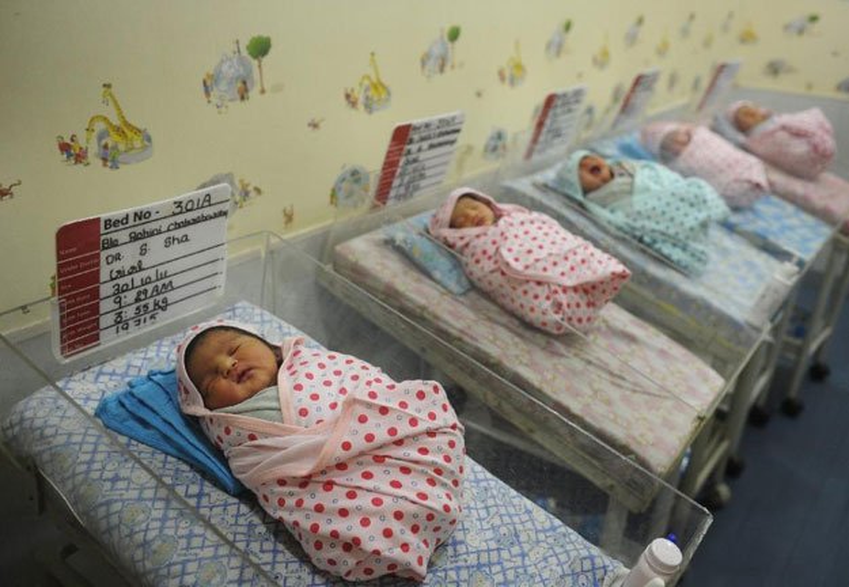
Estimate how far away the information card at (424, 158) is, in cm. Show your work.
Opposite edges: (462, 113), (376, 205)
Physical span ~ 33.5 cm
Span in pixels = sqrt((462 - 376)**2 + (205 - 113)**2) = 126 px
Focal length ~ 690 px
Distance = focal length * physical span / span in pixels = 690 * 33.5 / 126 = 183.5 cm
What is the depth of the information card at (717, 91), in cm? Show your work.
Opposite edges: (730, 60), (702, 115)
Physical span ~ 30.1 cm
Span in pixels = sqrt((730 - 702)**2 + (115 - 60)**2) = 62 px
Distance = focal length * physical span / span in pixels = 690 * 30.1 / 62 = 335.0 cm
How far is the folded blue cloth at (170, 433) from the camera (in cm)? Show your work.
Opposite edges: (95, 408), (245, 489)
Physical span ~ 29.3 cm
Span in pixels = sqrt((245 - 95)**2 + (489 - 408)**2) = 170 px
Distance = focal length * physical span / span in pixels = 690 * 29.3 / 170 = 118.9 cm
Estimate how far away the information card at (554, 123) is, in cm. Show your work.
Opposite edges: (585, 88), (525, 159)
Physical span ~ 31.9 cm
Span in pixels = sqrt((585 - 525)**2 + (159 - 88)**2) = 93 px
Distance = focal length * physical span / span in pixels = 690 * 31.9 / 93 = 236.7 cm
